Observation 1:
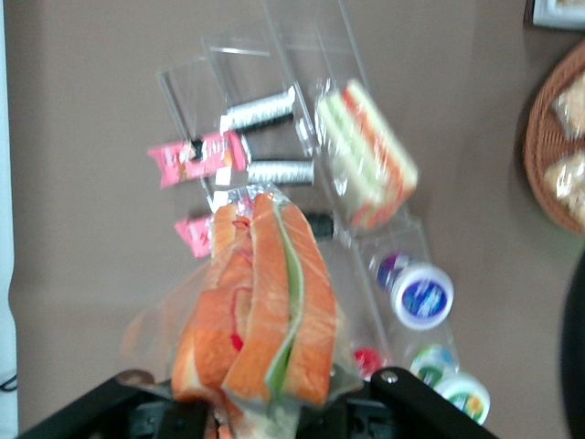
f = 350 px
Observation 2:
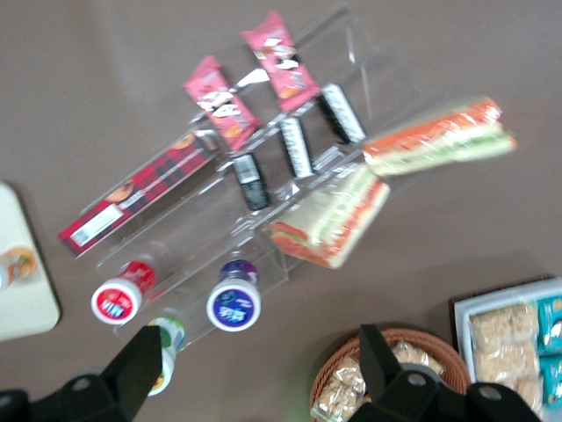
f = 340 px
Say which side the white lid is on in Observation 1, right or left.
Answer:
right
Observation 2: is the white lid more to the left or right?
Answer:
left
